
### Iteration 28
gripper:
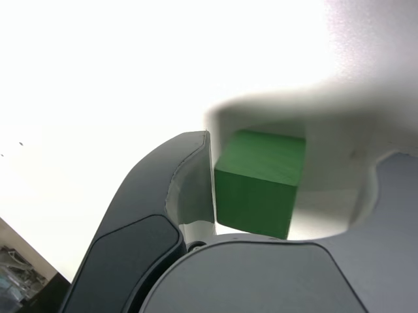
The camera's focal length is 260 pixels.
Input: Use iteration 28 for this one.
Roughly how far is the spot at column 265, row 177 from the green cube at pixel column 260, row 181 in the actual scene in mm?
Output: 3 millimetres

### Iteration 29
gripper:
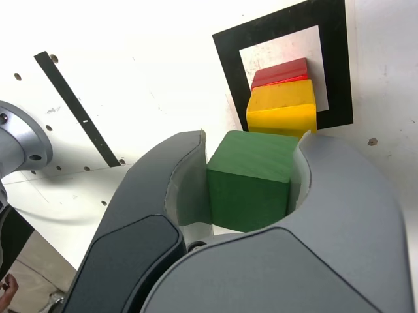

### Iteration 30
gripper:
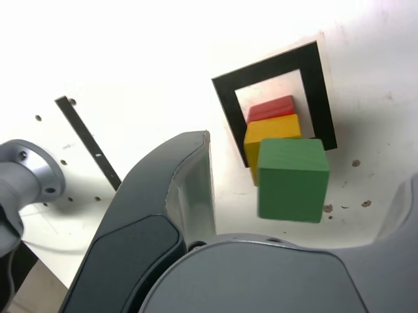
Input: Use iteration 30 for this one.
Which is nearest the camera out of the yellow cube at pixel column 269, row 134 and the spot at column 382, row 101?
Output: the yellow cube at pixel column 269, row 134
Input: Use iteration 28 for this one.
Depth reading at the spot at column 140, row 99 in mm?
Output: 168 millimetres
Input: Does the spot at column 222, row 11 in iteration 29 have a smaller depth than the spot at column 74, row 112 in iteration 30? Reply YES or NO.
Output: YES
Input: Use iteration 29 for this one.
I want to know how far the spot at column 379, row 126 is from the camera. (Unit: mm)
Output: 219 millimetres
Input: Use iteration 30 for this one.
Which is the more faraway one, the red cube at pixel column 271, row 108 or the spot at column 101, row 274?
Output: the red cube at pixel column 271, row 108
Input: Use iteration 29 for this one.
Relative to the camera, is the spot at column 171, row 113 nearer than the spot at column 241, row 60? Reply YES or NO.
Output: NO
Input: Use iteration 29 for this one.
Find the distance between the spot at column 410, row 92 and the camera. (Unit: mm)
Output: 197 millimetres
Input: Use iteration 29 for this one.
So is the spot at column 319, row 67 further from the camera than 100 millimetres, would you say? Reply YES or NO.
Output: YES
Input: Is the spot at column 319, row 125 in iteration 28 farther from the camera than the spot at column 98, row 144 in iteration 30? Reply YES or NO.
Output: NO
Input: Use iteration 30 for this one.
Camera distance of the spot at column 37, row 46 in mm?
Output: 273 millimetres
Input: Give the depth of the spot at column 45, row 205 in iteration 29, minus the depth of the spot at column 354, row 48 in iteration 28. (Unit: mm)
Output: 335 millimetres
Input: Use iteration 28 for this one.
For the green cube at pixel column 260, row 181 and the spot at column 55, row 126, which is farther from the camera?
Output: the spot at column 55, row 126
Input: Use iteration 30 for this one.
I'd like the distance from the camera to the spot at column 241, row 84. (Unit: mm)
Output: 245 millimetres
